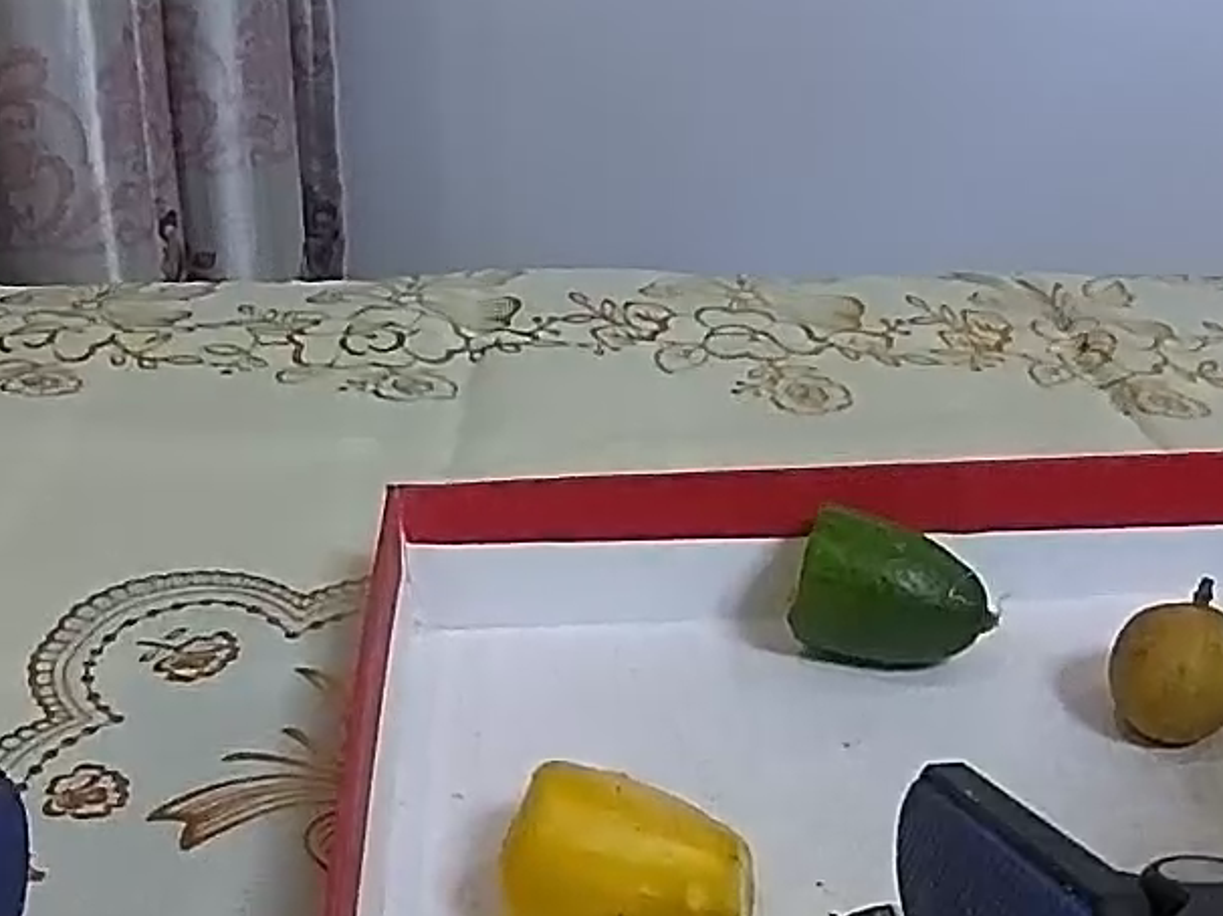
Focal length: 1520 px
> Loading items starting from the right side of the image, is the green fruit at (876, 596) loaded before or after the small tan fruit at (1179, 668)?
after
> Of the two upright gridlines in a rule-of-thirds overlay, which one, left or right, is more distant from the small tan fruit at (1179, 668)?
left
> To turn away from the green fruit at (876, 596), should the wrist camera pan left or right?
left
